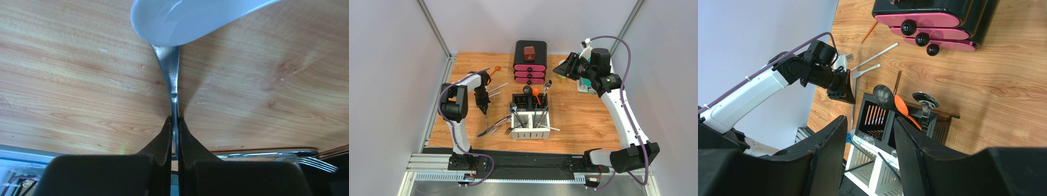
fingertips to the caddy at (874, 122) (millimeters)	319
